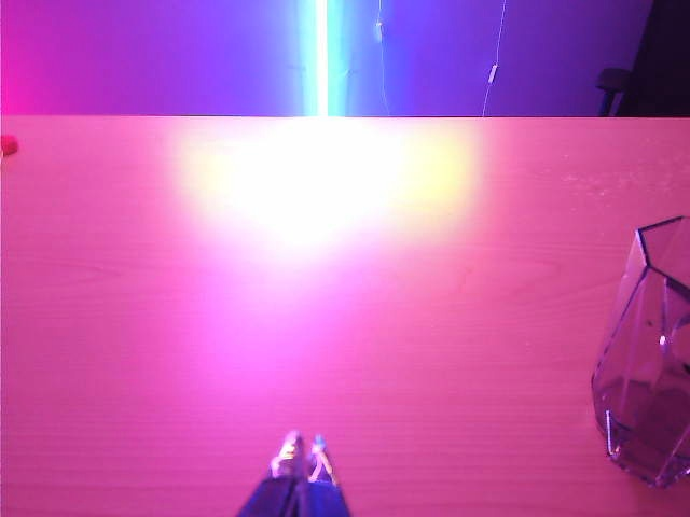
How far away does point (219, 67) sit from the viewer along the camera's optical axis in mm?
1671

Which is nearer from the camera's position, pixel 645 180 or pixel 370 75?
pixel 645 180

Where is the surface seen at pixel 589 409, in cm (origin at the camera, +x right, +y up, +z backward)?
(12.8, -8.2, -26.8)

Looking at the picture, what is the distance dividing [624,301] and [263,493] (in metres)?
0.21

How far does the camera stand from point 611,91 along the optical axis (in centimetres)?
139.0

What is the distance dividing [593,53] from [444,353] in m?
1.76

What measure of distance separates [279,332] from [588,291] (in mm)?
223

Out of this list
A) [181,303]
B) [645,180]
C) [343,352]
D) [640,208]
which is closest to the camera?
[343,352]

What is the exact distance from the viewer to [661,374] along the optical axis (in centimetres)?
18.0

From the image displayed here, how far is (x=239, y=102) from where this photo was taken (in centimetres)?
174.1

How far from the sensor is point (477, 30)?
1659 millimetres

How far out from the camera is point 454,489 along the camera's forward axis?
0.23 meters

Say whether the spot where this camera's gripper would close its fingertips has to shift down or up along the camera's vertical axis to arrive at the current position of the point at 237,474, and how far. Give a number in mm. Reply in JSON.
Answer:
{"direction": "down", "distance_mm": 64}

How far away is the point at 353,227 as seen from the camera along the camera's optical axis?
0.43 meters

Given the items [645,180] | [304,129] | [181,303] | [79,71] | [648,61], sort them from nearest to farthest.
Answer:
[181,303]
[645,180]
[304,129]
[648,61]
[79,71]

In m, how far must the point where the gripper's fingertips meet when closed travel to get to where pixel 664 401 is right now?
0.15

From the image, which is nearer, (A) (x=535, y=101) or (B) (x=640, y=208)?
(B) (x=640, y=208)

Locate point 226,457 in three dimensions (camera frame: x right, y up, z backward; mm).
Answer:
(-62, -97, -241)

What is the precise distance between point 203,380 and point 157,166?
33.0 cm

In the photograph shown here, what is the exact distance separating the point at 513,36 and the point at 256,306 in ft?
5.45

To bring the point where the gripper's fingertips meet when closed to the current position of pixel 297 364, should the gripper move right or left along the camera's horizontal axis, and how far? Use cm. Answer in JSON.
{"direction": "left", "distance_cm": 2.5}

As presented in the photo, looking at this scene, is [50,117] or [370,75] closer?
[50,117]

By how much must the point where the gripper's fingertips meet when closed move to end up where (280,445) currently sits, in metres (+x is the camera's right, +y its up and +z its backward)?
(-0.028, -0.056, -0.153)

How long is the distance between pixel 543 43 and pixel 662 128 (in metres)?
1.19

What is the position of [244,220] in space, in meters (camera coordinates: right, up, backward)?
(-0.099, 0.036, -0.439)

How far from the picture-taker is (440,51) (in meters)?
1.69

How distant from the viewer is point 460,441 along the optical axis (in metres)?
0.25
